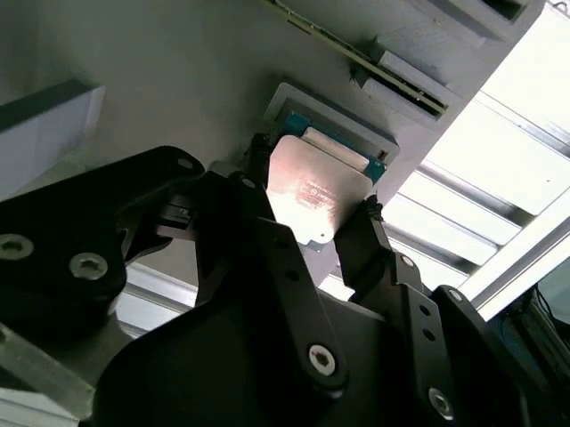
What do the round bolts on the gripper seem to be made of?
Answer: Metal
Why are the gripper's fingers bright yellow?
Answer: The gripper's fingers are actually black, not yellow.
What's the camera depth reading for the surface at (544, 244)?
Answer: 19.3cm
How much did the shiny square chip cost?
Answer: Can't tell from the photo
